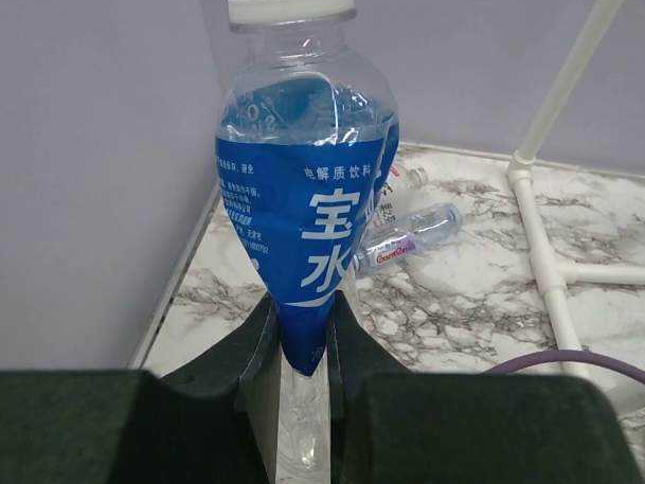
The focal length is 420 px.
Compare the spot at pixel (92, 165) with the spot at pixel (628, 355): which one is closer to the camera? -> spot at pixel (92, 165)
Give me the range from the camera to the spot at pixel (39, 333). Measure in mm. -> 394
What's the depth to the spot at pixel (150, 35)? Measure in mm. -> 503
What is the distance between the camera and the spot at pixel (97, 19)? Measure in mm. -> 413
What's the camera depth reading for the spot at pixel (471, 106)? Measure in mm. -> 665
